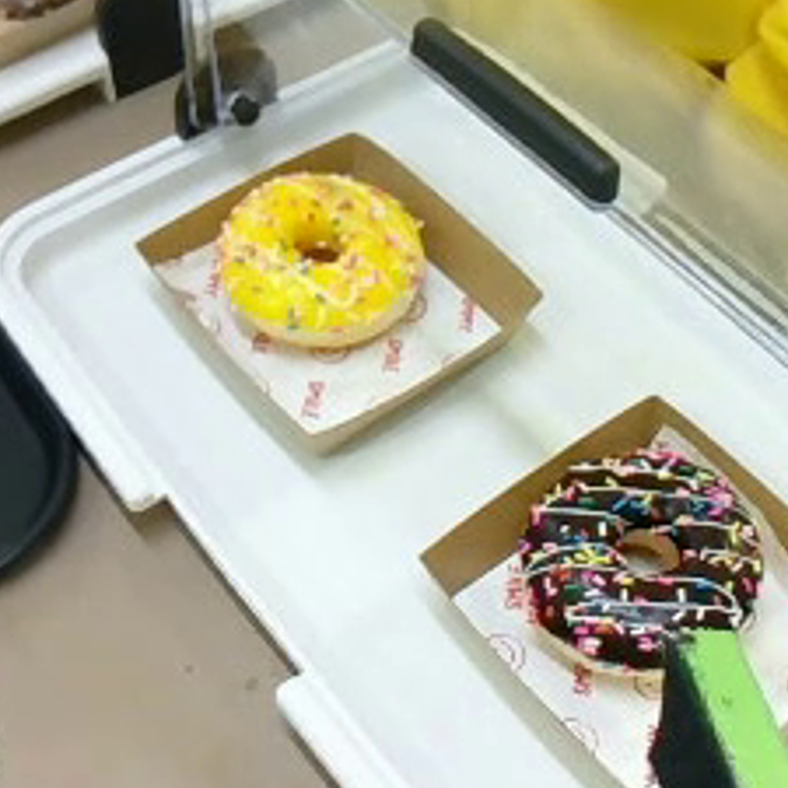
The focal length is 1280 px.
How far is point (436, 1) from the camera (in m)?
0.478
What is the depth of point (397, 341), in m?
0.576
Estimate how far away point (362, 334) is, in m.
0.566
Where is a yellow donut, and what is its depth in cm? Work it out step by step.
Position in the image: (323, 260)
Edges: (218, 262), (425, 262)
Size in the image = 425 - 218 = 207 px
Physical size: about 9.4 cm
Depth = focal length * physical size / size in the image = 1280 * 9.4 / 207 = 58.1 cm
